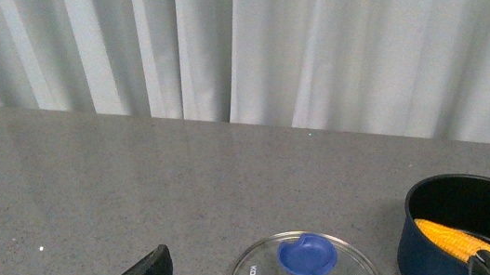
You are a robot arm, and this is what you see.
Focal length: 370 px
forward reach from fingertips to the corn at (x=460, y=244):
9 in
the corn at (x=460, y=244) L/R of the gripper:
right
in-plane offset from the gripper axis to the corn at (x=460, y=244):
7 in to the right; 7 in down
